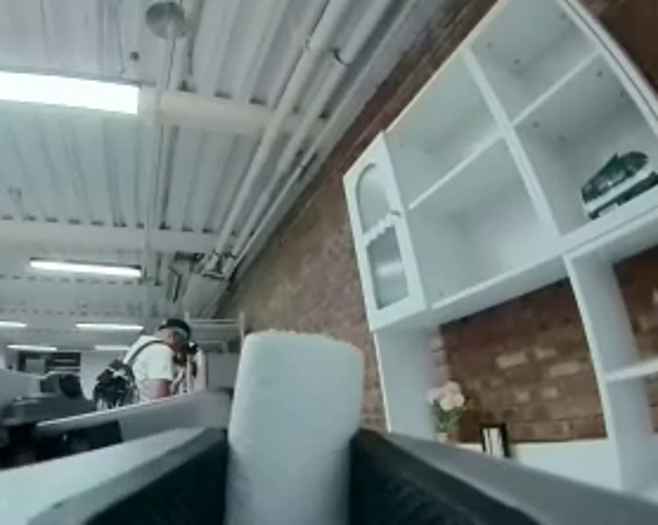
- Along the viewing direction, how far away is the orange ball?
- There isn't an orange ball in this view.
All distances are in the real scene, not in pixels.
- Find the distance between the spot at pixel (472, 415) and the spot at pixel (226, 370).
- 8.2 ft
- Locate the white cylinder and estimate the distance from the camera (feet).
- (294, 438), 0.3 ft
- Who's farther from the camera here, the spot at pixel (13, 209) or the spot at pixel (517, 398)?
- the spot at pixel (13, 209)
